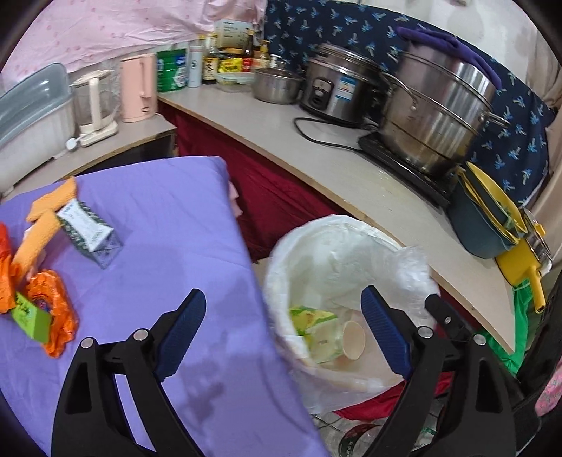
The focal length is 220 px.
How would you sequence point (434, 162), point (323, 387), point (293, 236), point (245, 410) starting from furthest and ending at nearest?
1. point (434, 162)
2. point (293, 236)
3. point (323, 387)
4. point (245, 410)

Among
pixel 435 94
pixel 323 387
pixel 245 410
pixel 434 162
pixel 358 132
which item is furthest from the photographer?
pixel 358 132

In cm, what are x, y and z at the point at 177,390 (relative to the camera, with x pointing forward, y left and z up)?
(15.4, 10.6, -16.4)

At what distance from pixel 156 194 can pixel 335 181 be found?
1.060 ft

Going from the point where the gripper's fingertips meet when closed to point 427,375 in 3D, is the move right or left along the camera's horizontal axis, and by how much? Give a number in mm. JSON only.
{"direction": "right", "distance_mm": 47}

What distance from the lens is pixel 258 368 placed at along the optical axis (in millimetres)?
195

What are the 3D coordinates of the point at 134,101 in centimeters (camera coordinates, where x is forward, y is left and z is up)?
(50.3, 49.6, 42.5)

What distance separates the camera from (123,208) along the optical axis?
284 mm

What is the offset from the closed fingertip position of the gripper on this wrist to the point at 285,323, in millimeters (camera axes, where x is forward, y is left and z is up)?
(76, -3, -63)

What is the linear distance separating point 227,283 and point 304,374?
14.1 centimetres

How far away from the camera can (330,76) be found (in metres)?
0.525

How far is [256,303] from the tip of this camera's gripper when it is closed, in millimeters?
133

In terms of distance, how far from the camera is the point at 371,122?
78.8 cm

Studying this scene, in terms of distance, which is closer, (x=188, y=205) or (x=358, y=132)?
(x=188, y=205)

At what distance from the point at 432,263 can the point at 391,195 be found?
169 millimetres

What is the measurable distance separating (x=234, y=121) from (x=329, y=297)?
479 millimetres

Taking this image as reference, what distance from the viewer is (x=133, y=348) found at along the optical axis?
0.057m

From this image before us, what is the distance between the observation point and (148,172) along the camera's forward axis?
0.352 meters

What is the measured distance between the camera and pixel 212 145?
2.044 ft

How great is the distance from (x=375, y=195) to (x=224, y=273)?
0.311m

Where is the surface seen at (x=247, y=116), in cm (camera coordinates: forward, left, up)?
(53.5, 9.6, 30.8)

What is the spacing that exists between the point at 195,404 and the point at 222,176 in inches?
14.87

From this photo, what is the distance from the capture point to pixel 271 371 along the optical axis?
196 mm

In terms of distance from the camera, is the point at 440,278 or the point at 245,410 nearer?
the point at 245,410

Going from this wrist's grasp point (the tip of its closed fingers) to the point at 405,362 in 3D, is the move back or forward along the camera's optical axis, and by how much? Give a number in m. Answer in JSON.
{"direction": "back", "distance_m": 0.072}

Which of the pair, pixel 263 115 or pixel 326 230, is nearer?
pixel 326 230

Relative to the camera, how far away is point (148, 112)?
568 mm
